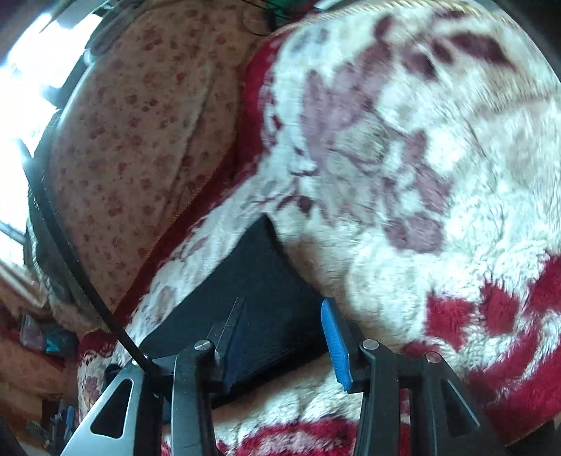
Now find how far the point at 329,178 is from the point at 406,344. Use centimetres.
14.3 cm
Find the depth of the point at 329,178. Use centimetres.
17.8 cm
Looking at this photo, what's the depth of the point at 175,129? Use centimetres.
36.3 cm
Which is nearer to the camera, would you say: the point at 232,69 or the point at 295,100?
the point at 295,100
